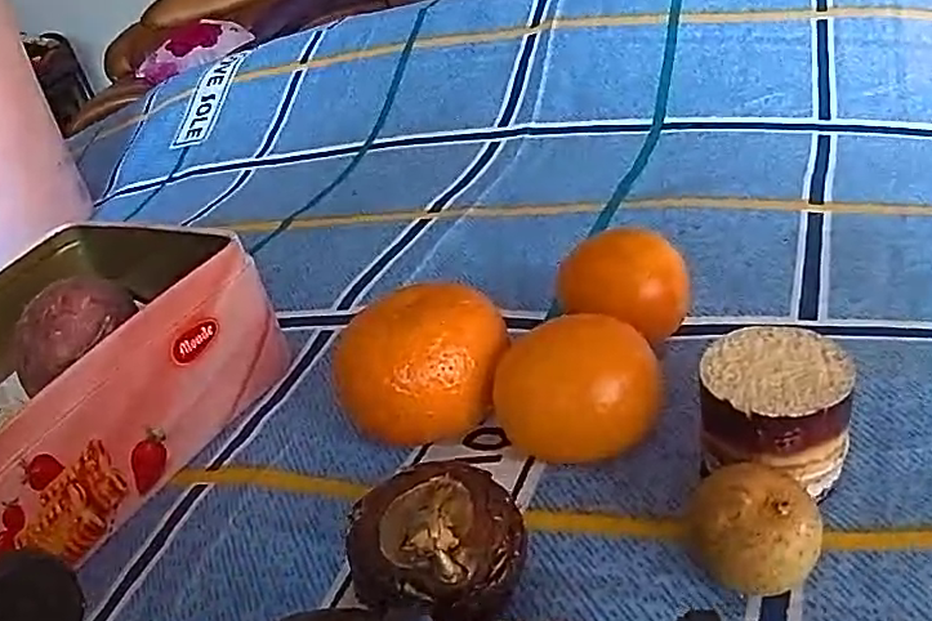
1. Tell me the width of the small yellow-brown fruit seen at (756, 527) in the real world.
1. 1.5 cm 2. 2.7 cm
2. 2.7 cm
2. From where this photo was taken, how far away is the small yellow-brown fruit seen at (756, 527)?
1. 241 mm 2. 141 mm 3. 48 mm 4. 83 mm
2. 141 mm
